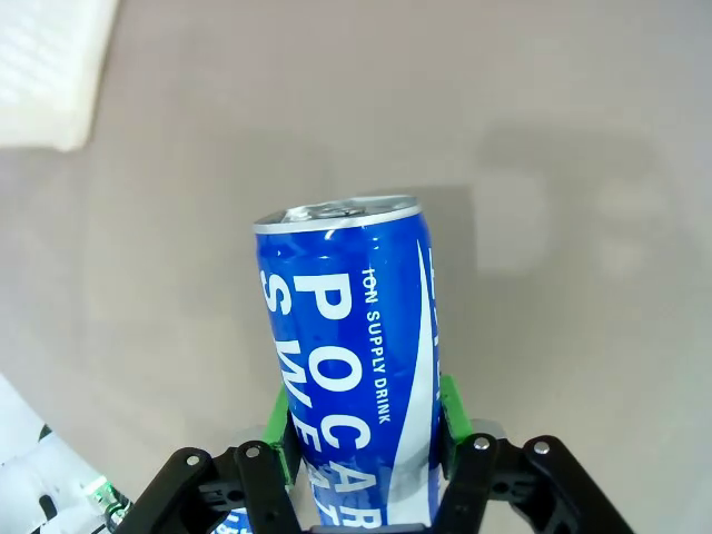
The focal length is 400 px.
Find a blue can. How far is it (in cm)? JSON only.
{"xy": [347, 275], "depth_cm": 9.3}
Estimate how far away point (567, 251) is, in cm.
14.6
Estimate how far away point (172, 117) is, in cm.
19.8
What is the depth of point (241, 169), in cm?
18.9
